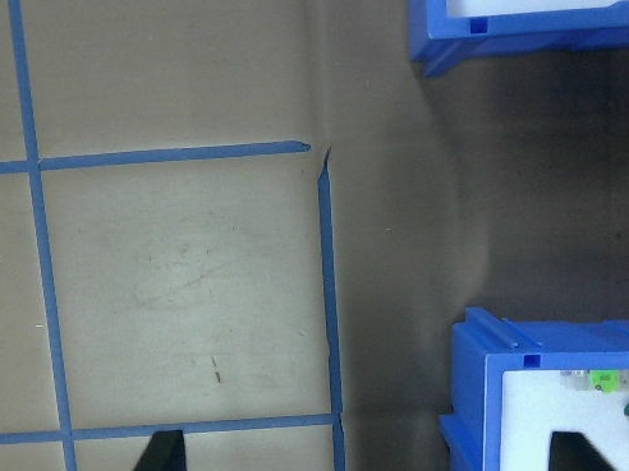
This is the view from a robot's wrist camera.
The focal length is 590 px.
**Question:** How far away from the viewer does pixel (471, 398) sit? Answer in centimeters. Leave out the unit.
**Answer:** 43.6

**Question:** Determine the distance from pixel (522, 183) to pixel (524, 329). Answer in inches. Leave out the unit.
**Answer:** 4.9

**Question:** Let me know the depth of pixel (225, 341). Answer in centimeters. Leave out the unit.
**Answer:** 51.3

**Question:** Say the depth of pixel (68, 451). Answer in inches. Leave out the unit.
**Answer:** 20.7

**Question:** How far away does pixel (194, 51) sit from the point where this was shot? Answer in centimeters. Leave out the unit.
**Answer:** 49.0

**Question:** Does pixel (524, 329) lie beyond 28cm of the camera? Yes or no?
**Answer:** yes

